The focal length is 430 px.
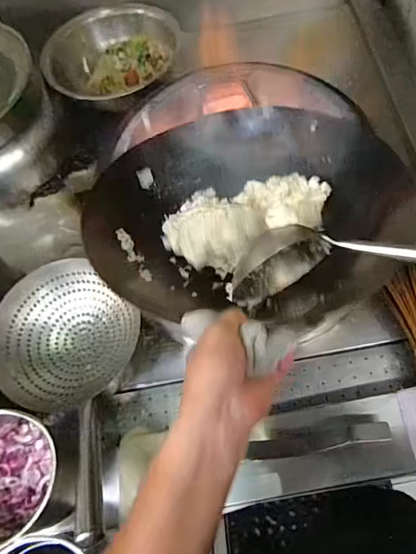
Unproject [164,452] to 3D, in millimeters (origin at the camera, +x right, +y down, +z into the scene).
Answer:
(-30, 129, 322)

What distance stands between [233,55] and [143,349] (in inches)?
19.92

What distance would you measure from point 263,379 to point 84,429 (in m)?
0.34

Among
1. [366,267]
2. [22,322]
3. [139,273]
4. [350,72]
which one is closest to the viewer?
[139,273]

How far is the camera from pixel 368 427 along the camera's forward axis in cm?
54.0

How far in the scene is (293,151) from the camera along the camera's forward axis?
28.00 inches

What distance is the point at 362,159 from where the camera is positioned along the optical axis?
25.85 inches

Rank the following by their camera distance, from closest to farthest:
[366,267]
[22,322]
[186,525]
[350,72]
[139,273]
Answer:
[186,525]
[139,273]
[366,267]
[22,322]
[350,72]

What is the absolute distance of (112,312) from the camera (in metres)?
0.77

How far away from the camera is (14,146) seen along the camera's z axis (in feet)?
2.96

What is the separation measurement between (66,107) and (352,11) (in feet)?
2.38

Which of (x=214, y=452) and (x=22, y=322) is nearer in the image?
(x=214, y=452)

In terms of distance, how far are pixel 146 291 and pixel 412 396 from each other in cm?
38.6

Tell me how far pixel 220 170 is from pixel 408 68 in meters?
0.51

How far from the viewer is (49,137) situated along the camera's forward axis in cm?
96.3

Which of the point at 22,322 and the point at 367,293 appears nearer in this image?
the point at 367,293

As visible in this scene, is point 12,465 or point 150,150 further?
point 150,150

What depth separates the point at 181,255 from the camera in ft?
2.10

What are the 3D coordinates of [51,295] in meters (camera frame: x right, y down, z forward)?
(-0.259, 0.032, 0.772)

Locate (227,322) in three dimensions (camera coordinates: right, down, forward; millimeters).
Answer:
(19, 40, 375)

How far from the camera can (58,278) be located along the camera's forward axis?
0.77 meters

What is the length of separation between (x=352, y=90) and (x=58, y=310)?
2.508ft

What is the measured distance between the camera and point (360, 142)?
2.158 feet
